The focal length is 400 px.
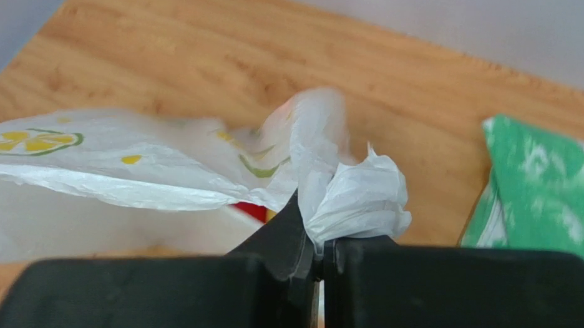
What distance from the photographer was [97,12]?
67.8 cm

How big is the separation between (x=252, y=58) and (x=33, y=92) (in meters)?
0.35

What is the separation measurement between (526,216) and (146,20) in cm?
60.8

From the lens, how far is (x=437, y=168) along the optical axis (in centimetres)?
47.3

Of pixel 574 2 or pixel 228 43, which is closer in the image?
pixel 574 2

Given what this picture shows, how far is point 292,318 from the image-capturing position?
5.5cm

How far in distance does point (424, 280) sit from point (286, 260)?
0.05 metres

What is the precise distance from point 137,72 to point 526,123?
0.55 metres

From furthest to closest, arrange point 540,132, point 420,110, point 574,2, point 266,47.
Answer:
1. point 266,47
2. point 420,110
3. point 540,132
4. point 574,2

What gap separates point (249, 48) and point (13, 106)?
1.224 ft

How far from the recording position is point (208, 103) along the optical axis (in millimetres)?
570

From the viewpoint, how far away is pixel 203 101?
57.2cm

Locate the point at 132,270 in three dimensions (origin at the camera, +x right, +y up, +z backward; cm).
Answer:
(-1.3, -0.9, -3.5)

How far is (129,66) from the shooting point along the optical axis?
0.62m

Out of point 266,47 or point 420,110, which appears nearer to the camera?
point 420,110

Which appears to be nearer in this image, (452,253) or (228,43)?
(452,253)

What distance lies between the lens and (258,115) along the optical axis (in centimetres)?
54.7

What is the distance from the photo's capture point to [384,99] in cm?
51.9

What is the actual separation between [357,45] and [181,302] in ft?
1.84

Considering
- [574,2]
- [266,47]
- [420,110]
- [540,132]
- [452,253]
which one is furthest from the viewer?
[266,47]

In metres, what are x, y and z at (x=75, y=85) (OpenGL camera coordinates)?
(-0.328, 0.121, -0.628)

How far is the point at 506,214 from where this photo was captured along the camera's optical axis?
0.40m

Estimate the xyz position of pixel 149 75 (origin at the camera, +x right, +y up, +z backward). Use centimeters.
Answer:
(-21.1, 13.2, -60.8)
